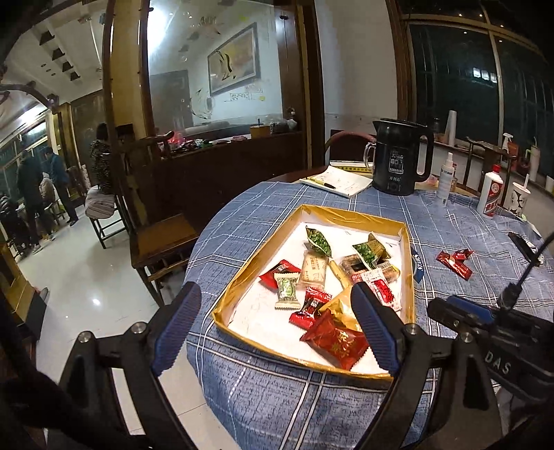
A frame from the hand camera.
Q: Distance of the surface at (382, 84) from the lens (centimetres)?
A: 134 cm
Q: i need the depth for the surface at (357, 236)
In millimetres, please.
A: 403 mm
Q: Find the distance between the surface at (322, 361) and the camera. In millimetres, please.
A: 198 mm
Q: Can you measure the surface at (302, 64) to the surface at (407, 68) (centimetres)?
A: 90 cm
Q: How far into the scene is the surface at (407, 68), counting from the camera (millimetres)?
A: 1097 mm
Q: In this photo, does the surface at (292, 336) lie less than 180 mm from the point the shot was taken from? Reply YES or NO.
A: NO
